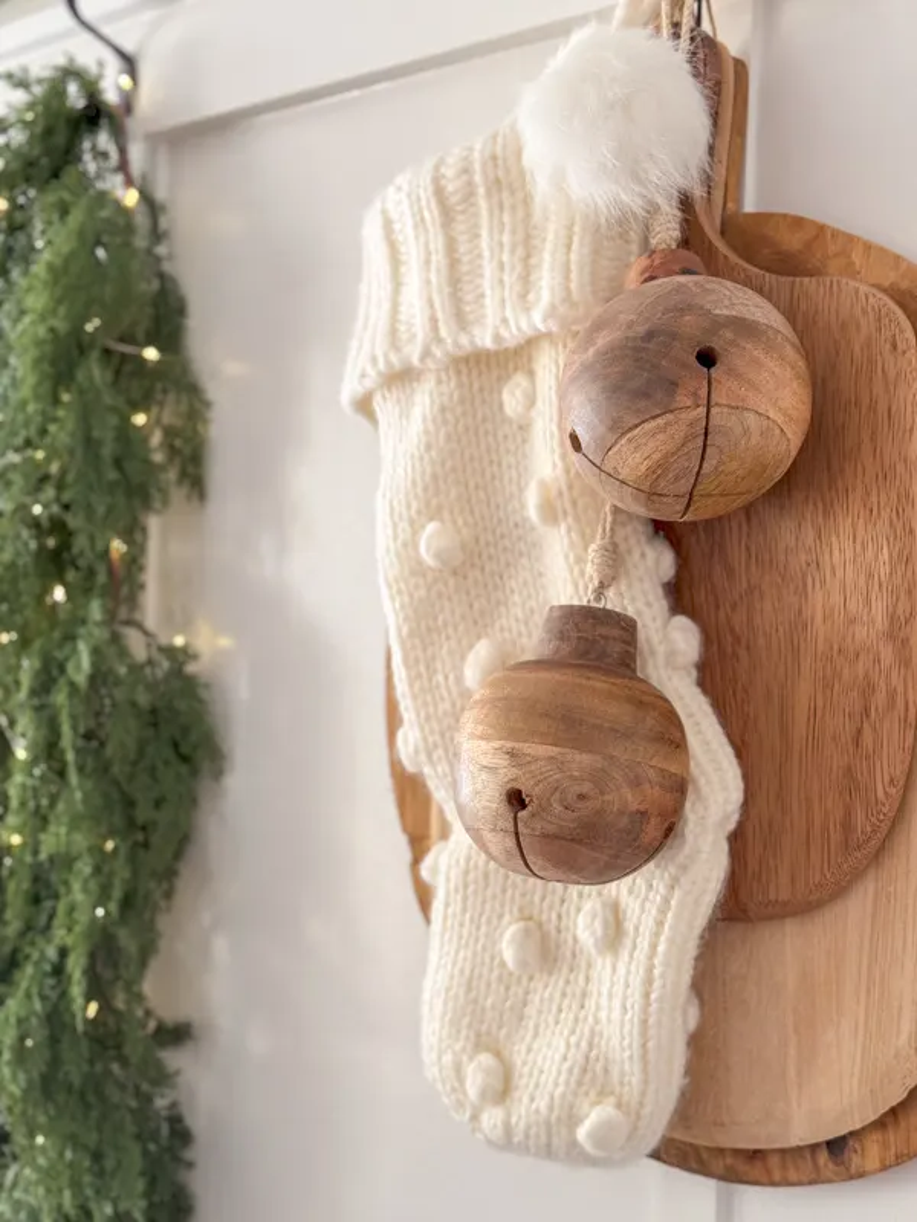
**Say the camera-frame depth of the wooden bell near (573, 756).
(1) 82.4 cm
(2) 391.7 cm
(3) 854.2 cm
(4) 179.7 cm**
1

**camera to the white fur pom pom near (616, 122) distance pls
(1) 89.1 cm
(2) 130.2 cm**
1

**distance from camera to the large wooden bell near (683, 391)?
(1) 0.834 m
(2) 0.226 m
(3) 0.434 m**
1

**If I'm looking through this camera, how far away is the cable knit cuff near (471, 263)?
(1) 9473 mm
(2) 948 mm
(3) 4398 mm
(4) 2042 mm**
2

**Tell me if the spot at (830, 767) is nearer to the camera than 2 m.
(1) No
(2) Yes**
2

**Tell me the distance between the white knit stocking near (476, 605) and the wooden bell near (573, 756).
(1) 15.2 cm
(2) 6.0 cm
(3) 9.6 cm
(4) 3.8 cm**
1

